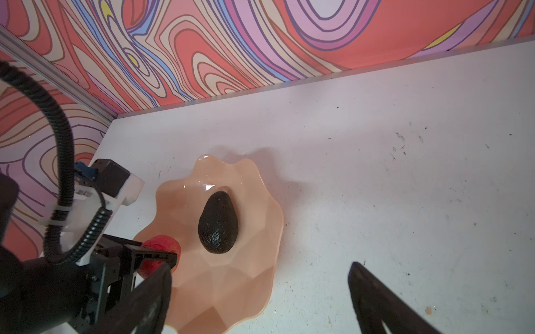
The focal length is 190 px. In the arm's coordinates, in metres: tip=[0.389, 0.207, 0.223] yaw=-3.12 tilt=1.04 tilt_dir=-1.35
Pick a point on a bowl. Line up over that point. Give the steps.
Bowl: pixel (221, 284)
Spot straight below the gripper: (306, 280)
Gap right in the image ~ -0.126 m
Gap up in the image ~ -0.004 m
Image right, in the arm's axes = (cos(yaw), sin(yaw)) = (cos(-3.12), sin(-3.12)) = (-1.000, -0.022)
Image up, in the arm's axes = (-sin(yaw), cos(yaw)) = (0.022, -1.000)
Move = gap right * image right + gap up * image up = -0.126 * (-1.000, -0.022) + (-0.004) * (0.022, -1.000) = (0.126, 0.007) m
New position = tip + move = (0.389, 0.207) + (0.126, 0.007) = (0.515, 0.214) m
Distance to move = sqrt(0.126**2 + 0.007**2) = 0.126 m
Already lined up (within 0.02 m)? 0.126 >= 0.02, so no
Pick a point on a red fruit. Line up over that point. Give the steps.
Red fruit: pixel (162, 242)
Spot straight below the gripper: (306, 280)
Gap right in the image ~ -0.180 m
Gap up in the image ~ 0.044 m
Image right, in the arm's axes = (cos(yaw), sin(yaw)) = (cos(-3.12), sin(-3.12)) = (-1.000, -0.022)
Image up, in the arm's axes = (-sin(yaw), cos(yaw)) = (0.022, -1.000)
Move = gap right * image right + gap up * image up = -0.180 * (-1.000, -0.022) + 0.044 * (0.022, -1.000) = (0.181, -0.040) m
New position = tip + move = (0.389, 0.207) + (0.181, -0.040) = (0.570, 0.167) m
Distance to move = sqrt(0.181**2 + (-0.040)**2) = 0.185 m
Already lined up (within 0.02 m)? 0.185 >= 0.02, so no
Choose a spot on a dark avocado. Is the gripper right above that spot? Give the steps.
Dark avocado: pixel (218, 220)
Spot straight below the gripper: (306, 280)
Gap right in the image ~ -0.114 m
Gap up in the image ~ 0.074 m
Image right, in the arm's axes = (cos(yaw), sin(yaw)) = (cos(-3.12), sin(-3.12)) = (-1.000, -0.022)
Image up, in the arm's axes = (-sin(yaw), cos(yaw)) = (0.022, -1.000)
Move = gap right * image right + gap up * image up = -0.114 * (-1.000, -0.022) + 0.074 * (0.022, -1.000) = (0.116, -0.071) m
New position = tip + move = (0.389, 0.207) + (0.116, -0.071) = (0.505, 0.136) m
Distance to move = sqrt(0.116**2 + (-0.071)**2) = 0.136 m
Lined up (within 0.02 m)? 0.136 >= 0.02, so no
